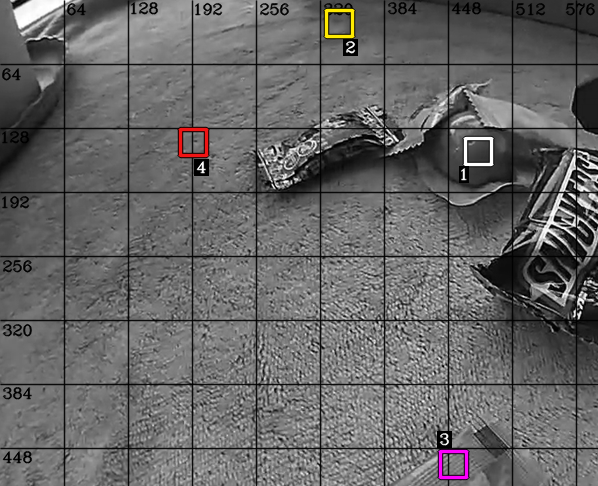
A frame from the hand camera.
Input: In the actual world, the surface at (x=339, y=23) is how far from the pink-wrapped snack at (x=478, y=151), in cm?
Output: 13.2
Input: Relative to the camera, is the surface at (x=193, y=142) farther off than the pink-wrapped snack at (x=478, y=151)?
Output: yes
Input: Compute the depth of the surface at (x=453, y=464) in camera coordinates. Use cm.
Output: 11.4
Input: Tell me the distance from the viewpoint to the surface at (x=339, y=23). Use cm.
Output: 25.9
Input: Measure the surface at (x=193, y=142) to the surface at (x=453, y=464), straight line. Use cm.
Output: 15.8
